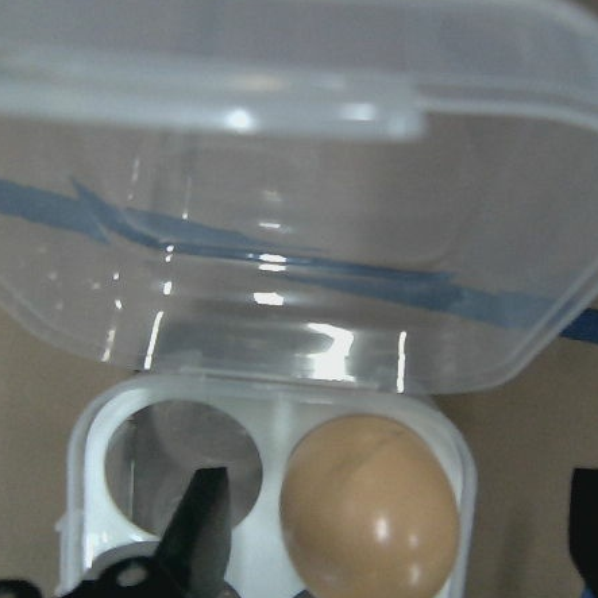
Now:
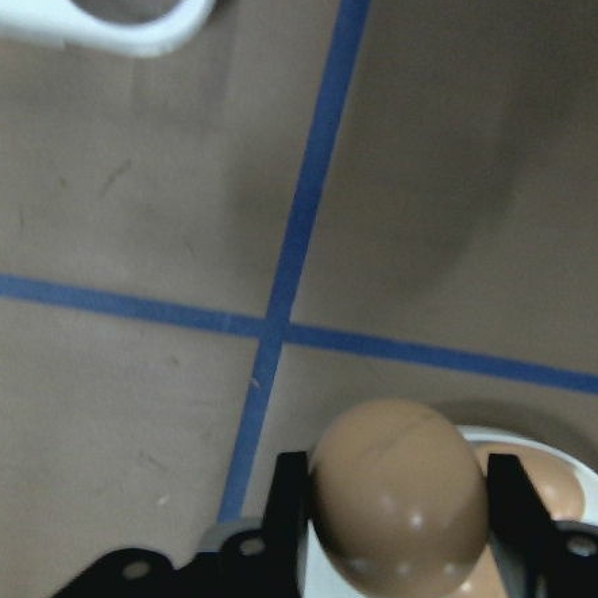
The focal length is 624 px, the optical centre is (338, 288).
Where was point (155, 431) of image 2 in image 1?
out of view
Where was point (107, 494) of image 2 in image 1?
out of view
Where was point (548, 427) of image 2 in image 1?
out of view
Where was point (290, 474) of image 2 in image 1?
on the gripper
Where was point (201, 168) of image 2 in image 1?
out of view
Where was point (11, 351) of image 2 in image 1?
out of view
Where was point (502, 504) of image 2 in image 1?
on the gripper
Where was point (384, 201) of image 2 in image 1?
out of view
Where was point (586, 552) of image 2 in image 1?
on the gripper
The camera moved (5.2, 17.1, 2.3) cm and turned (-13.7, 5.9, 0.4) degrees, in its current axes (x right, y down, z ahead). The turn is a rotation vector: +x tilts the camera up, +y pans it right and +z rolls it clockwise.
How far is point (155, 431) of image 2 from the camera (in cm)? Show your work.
Same point in image 1: out of view, so can't triangulate
Depth by eye ≈ 26.7 cm
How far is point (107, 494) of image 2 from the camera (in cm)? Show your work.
Same point in image 1: out of view, so can't triangulate
Depth by eye ≈ 27.7 cm
